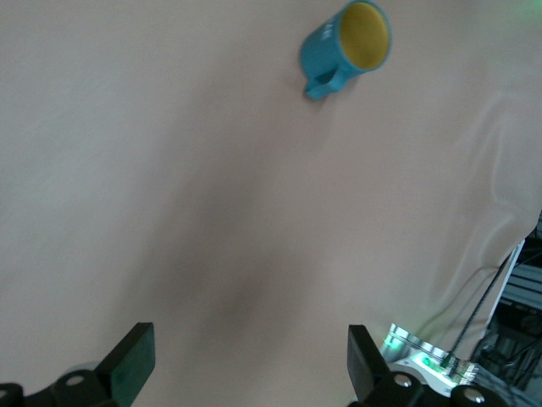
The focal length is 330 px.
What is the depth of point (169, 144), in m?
0.40
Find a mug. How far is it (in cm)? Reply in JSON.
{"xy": [328, 63], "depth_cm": 40.5}
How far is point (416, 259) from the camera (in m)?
0.59
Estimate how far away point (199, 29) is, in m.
0.40
